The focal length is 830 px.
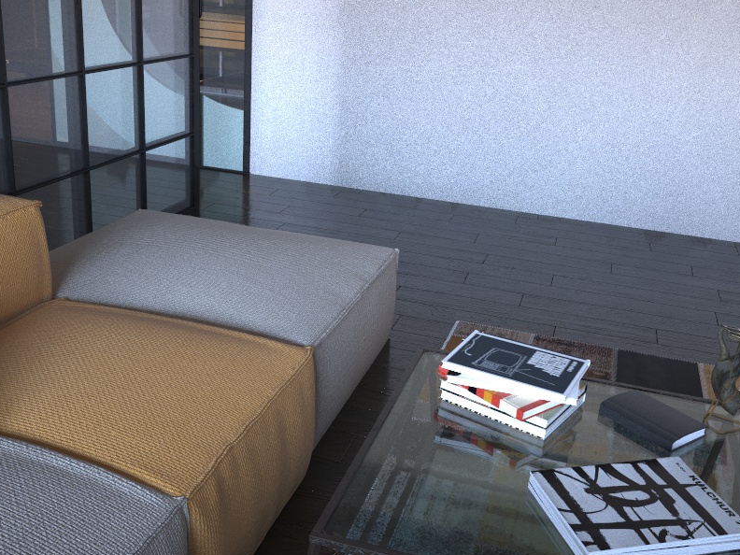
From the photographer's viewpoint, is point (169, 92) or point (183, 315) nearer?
point (183, 315)

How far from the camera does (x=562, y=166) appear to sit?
4.61 m

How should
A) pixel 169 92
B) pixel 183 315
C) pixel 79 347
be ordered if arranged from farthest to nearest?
pixel 169 92, pixel 183 315, pixel 79 347

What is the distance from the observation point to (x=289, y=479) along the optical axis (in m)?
1.94

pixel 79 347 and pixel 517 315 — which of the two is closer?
pixel 79 347

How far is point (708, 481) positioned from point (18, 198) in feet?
5.88

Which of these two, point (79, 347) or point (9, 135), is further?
point (9, 135)

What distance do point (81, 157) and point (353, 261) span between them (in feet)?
4.18

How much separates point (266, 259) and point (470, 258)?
1.58 meters

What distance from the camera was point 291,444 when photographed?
191 centimetres

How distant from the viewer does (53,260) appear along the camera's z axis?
252 centimetres

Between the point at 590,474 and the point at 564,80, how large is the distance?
3350mm

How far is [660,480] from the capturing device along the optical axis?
4.88 ft

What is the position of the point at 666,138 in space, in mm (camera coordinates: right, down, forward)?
(1588, -743, 4402)

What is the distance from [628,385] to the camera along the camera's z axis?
1.89 m

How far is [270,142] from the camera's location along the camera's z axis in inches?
200

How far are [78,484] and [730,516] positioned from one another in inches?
43.8

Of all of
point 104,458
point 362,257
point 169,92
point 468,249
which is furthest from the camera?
point 468,249

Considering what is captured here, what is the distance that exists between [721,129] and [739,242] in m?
0.63

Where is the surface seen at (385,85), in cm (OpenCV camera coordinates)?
(9, -111, 475)

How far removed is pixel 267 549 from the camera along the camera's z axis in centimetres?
191

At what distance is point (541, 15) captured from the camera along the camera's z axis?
172 inches

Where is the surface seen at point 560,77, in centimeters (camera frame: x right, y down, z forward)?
(103, -109, 445)
